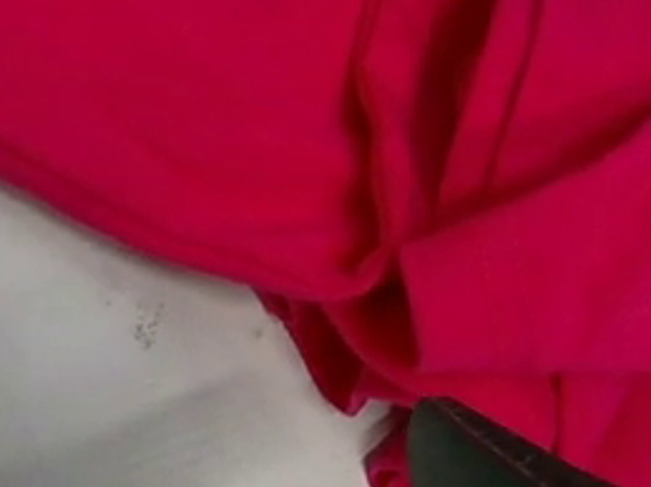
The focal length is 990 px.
Need the closer of the spot at pixel <524, 337> and the spot at pixel <624, 26> to the camera.
(A) the spot at pixel <624, 26>
(B) the spot at pixel <524, 337>
B
How much is the distance from the spot at pixel <629, 111> to the spot at pixel <624, 26>? Round it.
2 centimeters.
Give me the depth of the spot at pixel <561, 327>.
(A) 19 centimeters
(B) 80 centimeters
(C) 9 centimeters
(D) 39 centimeters
A
Quick one: depth of the spot at pixel <353, 199>?
(A) 20 centimeters
(B) 36 centimeters
(C) 11 centimeters
A
What distance is the spot at pixel <235, 181> from the camera at?
(A) 9 centimeters
(B) 36 centimeters
(C) 72 centimeters
(D) 18 centimeters
D
